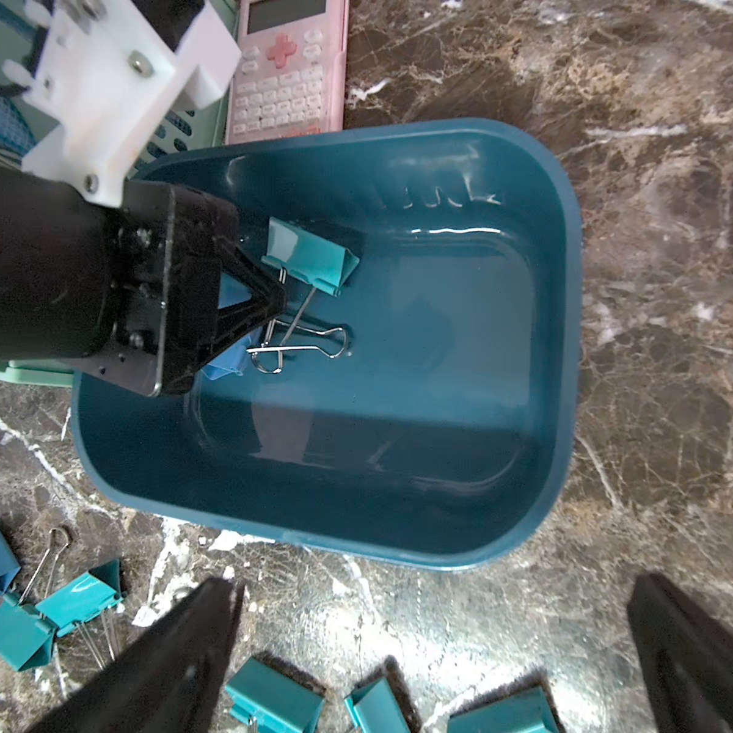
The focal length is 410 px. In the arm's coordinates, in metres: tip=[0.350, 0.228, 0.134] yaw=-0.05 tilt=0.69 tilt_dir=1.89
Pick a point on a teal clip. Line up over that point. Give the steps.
Teal clip: at (275, 703)
Going straight down, the gripper lands at: (474, 547)
Gap right in the image: about -0.119 m
Gap up in the image: about -0.093 m
Image right, in the arm's axes = (cos(yaw), sin(yaw)) = (cos(-0.05), sin(-0.05)) = (0.999, -0.050)
Image up, in the arm's axes = (-sin(yaw), cos(yaw)) = (0.050, 0.999)
Move = gap right * image right + gap up * image up = -0.119 * (0.999, -0.050) + (-0.093) * (0.050, 0.999) = (-0.124, -0.087) m
Goal = tip + move = (0.350, 0.228) + (-0.124, -0.087) = (0.226, 0.141) m
Length of the move = sqrt((-0.124)^2 + (-0.087)^2) = 0.151 m
Lined up before moving (within 0.02 m)? 0.151 >= 0.02, so no
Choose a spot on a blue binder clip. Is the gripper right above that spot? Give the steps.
Blue binder clip: at (14, 630)
Going straight down, the gripper lands at: (474, 547)
Gap right in the image: about -0.325 m
Gap up in the image: about -0.081 m
Image right, in the arm's axes = (cos(yaw), sin(yaw)) = (cos(-0.05), sin(-0.05)) = (0.999, -0.050)
Image up, in the arm's axes = (-sin(yaw), cos(yaw)) = (0.050, 0.999)
Move = gap right * image right + gap up * image up = -0.325 * (0.999, -0.050) + (-0.081) * (0.050, 0.999) = (-0.329, -0.065) m
Goal = tip + move = (0.350, 0.228) + (-0.329, -0.065) = (0.021, 0.163) m
Length of the move = sqrt((-0.329)^2 + (-0.065)^2) = 0.335 m
Lined up (within 0.02 m)? 0.335 >= 0.02, so no
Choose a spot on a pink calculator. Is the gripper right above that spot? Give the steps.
Pink calculator: at (292, 34)
Going straight down, the gripper lands at: (474, 547)
Gap right in the image: about -0.121 m
Gap up in the image: about 0.276 m
Image right, in the arm's axes = (cos(yaw), sin(yaw)) = (cos(-0.05), sin(-0.05)) = (0.999, -0.050)
Image up, in the arm's axes = (-sin(yaw), cos(yaw)) = (0.050, 0.999)
Move = gap right * image right + gap up * image up = -0.121 * (0.999, -0.050) + 0.276 * (0.050, 0.999) = (-0.107, 0.282) m
Goal = tip + move = (0.350, 0.228) + (-0.107, 0.282) = (0.243, 0.510) m
Length of the move = sqrt((-0.107)^2 + 0.282^2) = 0.302 m
Lined up (within 0.02 m)? 0.302 >= 0.02, so no
